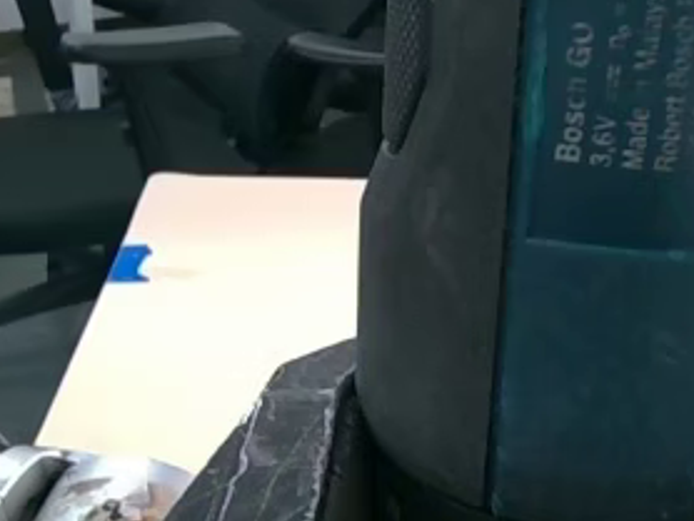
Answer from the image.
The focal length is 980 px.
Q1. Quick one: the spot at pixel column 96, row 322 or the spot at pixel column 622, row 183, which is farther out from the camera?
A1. The spot at pixel column 96, row 322.

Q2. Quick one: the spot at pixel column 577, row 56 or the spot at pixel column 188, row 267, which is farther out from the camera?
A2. The spot at pixel column 188, row 267.

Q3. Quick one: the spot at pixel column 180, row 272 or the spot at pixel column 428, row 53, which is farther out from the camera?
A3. The spot at pixel column 180, row 272.

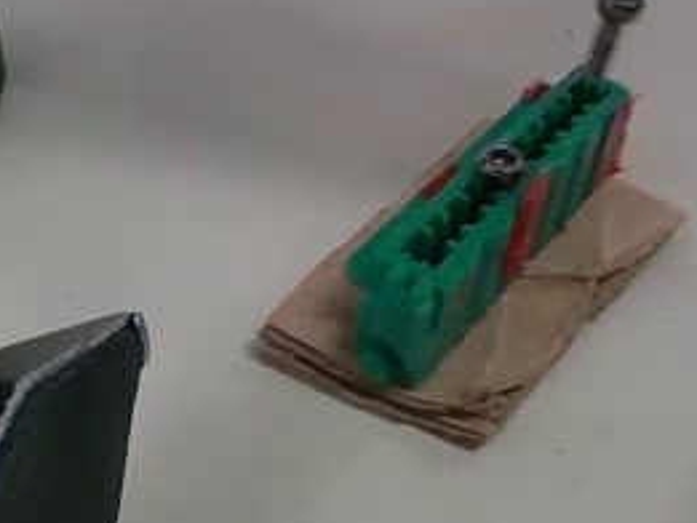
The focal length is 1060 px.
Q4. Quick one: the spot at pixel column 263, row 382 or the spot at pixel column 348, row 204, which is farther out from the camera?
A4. The spot at pixel column 348, row 204.

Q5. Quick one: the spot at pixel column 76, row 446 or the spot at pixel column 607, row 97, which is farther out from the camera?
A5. The spot at pixel column 607, row 97.

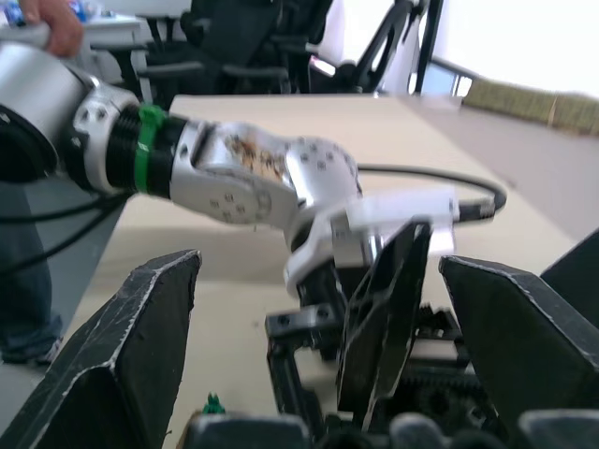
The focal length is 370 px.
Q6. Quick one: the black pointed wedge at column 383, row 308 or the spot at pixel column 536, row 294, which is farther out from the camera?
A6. The black pointed wedge at column 383, row 308.

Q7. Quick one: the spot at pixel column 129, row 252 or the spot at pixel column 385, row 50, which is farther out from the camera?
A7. The spot at pixel column 385, row 50.

